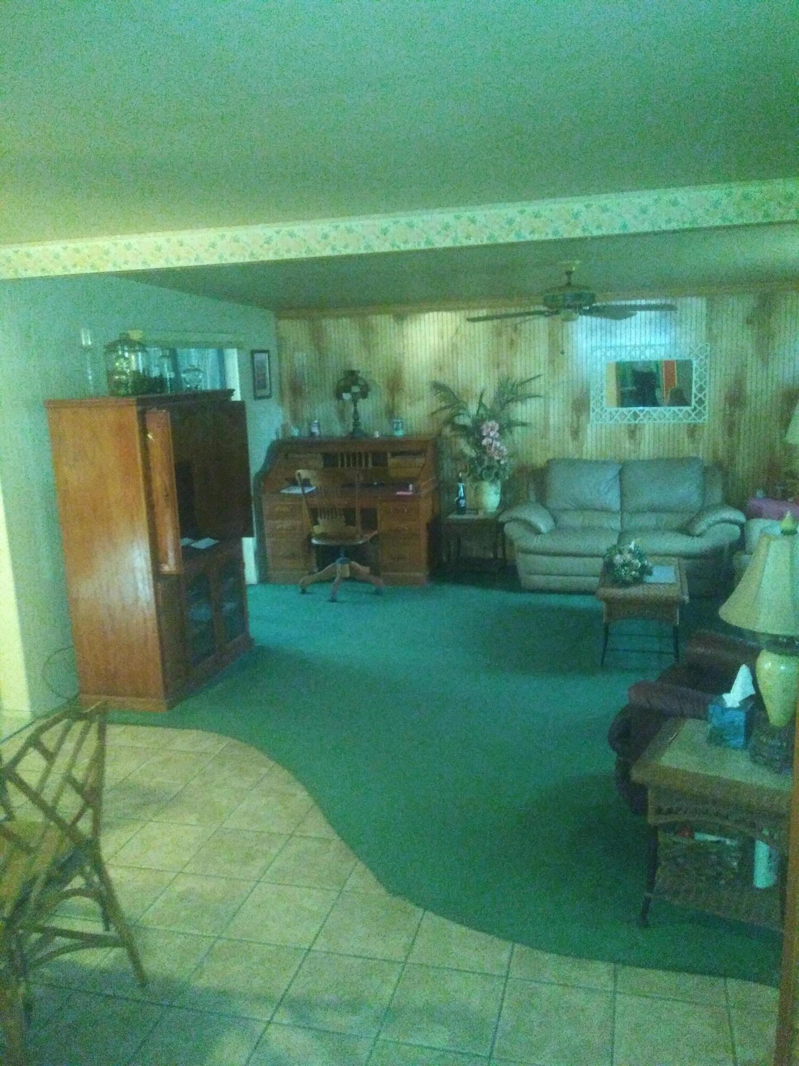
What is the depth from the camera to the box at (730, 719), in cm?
259.9
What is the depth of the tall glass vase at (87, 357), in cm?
448.5
